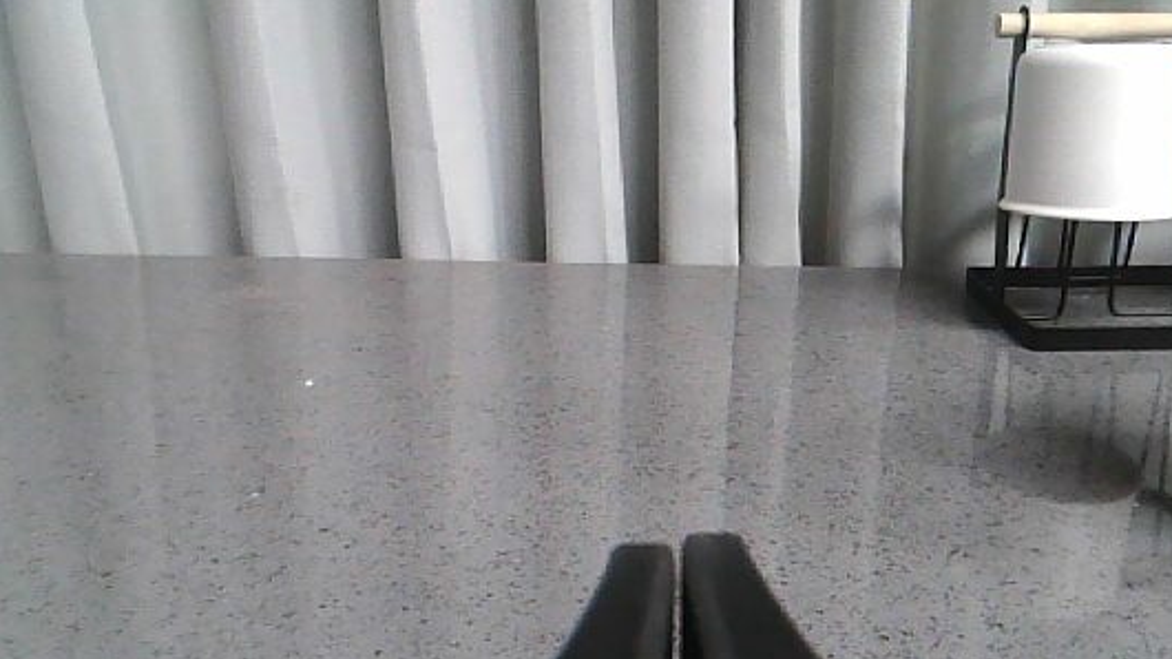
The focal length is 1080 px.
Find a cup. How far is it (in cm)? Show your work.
Position in the image: (1097, 127)
Endpoints: (1126, 223), (1135, 46)
Apparent size = sqrt((1135 - 1126)**2 + (223 - 46)**2) = 177 px
Physical size ~ 8.8 cm
Distance = focal length * physical size / apparent size = 1080 * 8.8 / 177 = 53.7 cm
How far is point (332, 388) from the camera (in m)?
0.55
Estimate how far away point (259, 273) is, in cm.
74.7
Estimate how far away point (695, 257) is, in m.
0.78
